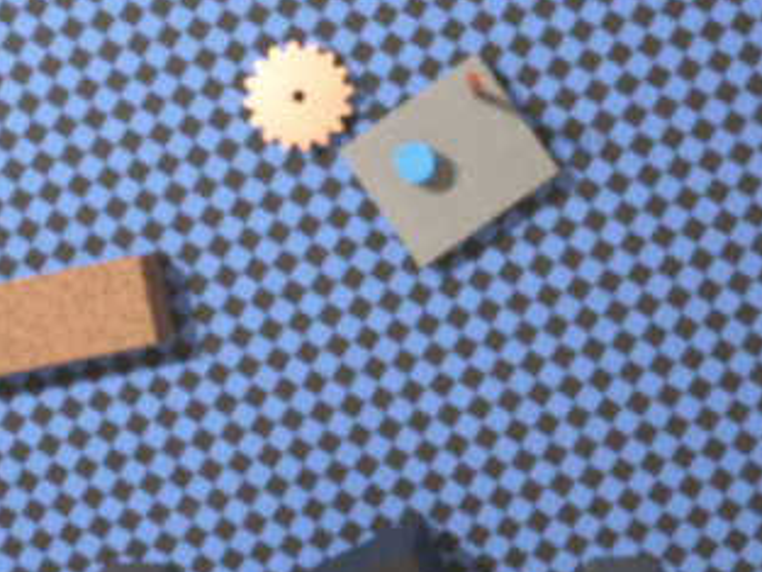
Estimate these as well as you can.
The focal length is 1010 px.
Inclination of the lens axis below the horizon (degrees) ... 81
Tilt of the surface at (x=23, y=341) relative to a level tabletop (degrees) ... 0
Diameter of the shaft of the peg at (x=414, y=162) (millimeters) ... 17
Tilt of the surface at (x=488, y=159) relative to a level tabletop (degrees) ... 0
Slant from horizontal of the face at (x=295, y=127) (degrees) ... 1
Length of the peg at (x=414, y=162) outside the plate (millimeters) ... 13
